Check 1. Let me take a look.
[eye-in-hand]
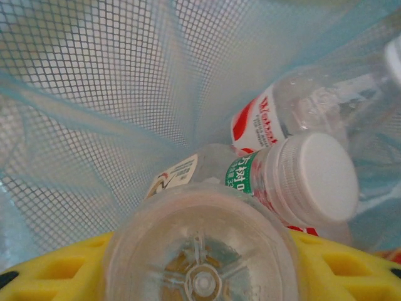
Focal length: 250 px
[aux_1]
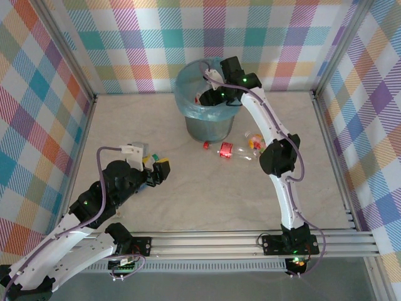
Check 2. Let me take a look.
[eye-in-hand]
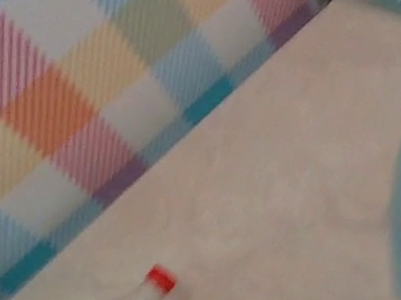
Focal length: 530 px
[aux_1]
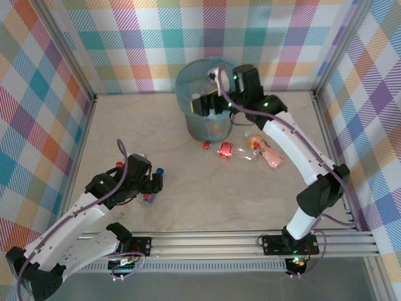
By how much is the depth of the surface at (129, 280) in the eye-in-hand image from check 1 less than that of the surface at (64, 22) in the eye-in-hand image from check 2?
58.6 cm
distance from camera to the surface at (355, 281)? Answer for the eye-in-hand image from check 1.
5.8 cm
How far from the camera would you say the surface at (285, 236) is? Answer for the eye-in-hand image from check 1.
7.1 cm
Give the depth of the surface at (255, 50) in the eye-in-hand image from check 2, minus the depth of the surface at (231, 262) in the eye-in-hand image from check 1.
73.4 cm
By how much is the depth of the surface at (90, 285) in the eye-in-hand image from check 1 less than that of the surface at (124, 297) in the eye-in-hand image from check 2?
47.4 cm
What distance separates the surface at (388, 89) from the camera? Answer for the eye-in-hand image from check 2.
59.3 cm
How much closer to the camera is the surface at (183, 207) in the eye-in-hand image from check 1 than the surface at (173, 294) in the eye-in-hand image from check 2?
49.5 cm
